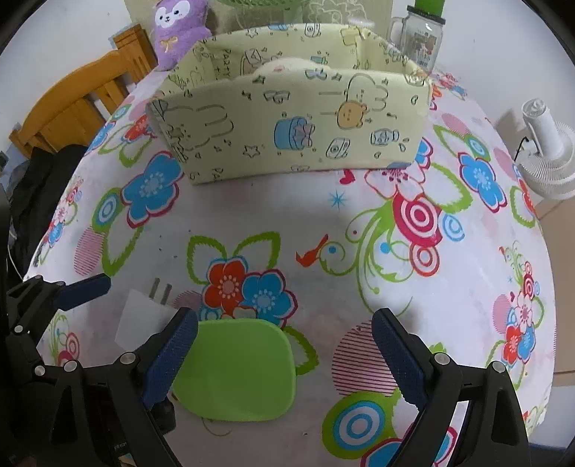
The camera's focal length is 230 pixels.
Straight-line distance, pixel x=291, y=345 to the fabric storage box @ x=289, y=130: 0.15 m.
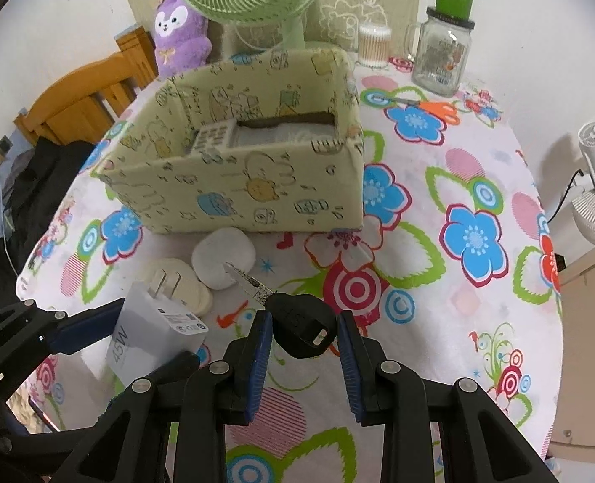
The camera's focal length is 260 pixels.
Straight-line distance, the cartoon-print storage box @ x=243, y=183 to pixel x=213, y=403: 0.13 m.
